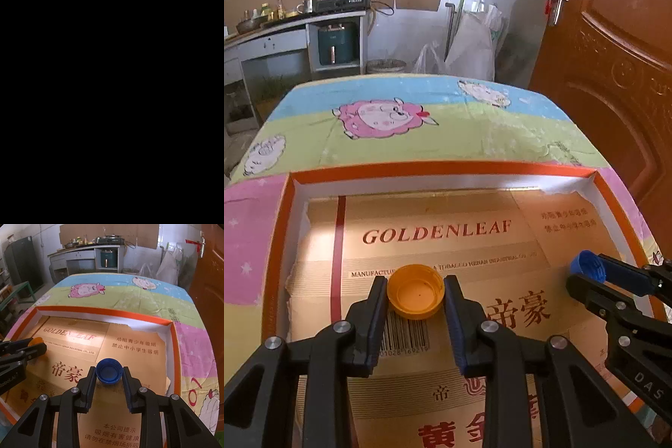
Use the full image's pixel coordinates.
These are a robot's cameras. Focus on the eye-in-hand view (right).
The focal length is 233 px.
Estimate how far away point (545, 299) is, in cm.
13.8
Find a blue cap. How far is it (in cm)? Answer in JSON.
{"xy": [585, 265], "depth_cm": 13.5}
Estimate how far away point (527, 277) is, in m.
0.149
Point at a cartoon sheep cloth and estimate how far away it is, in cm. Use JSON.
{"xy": [419, 117], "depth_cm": 27.2}
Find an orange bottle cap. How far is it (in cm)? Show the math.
Location: (415, 296)
Opposite edges: (415, 263), (415, 320)
Size in pixels = 320 - 263 = 57 px
True size ≈ 2.9 cm
Distance = focal length × true size / size in pixels = 233 × 2.9 / 57 = 11.9 cm
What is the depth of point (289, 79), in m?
1.286
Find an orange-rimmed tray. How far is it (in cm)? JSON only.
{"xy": [442, 168], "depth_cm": 17.4}
